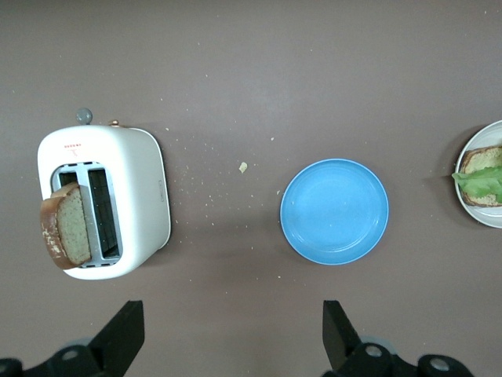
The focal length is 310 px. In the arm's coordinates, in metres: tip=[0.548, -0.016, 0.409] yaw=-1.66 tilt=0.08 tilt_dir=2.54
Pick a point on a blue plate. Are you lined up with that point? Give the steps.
Blue plate: at (335, 202)
Spot straight below the gripper: (256, 189)
Error right in the image ≈ 0.147 m
Error up in the image ≈ -0.025 m
Image right, in the arm's axes = (cos(yaw), sin(yaw)) = (cos(-1.66), sin(-1.66)) = (-0.089, -0.996)
Image up, in the arm's axes = (-sin(yaw), cos(yaw)) = (0.996, -0.089)
Move = error right × image right + error up × image up = 0.147 × (-0.089, -0.996) + (-0.025) × (0.996, -0.089) = (-0.038, -0.144) m
New position = tip + move = (0.548, -0.016) + (-0.038, -0.144) = (0.510, -0.160) m
Distance to move = √((-0.038)² + (-0.144)²) = 0.149 m
Lined up (within 0.02 m)? 0.149 ≥ 0.02, so no
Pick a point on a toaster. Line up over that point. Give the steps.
Toaster: at (115, 162)
Spot straight below the gripper: (256, 189)
Error right in the image ≈ -0.187 m
Error up in the image ≈ 0.065 m
Image right, in the arm's axes = (cos(yaw), sin(yaw)) = (cos(-1.66), sin(-1.66)) = (-0.089, -0.996)
Image up, in the arm's axes = (-sin(yaw), cos(yaw)) = (0.996, -0.089)
Move = error right × image right + error up × image up = -0.187 × (-0.089, -0.996) + 0.065 × (0.996, -0.089) = (0.081, 0.180) m
New position = tip + move = (0.548, -0.016) + (0.081, 0.180) = (0.629, 0.164) m
Distance to move = √(0.081² + 0.180²) = 0.197 m
Lined up before the move (within 0.02 m)? 0.197 ≥ 0.02, so no
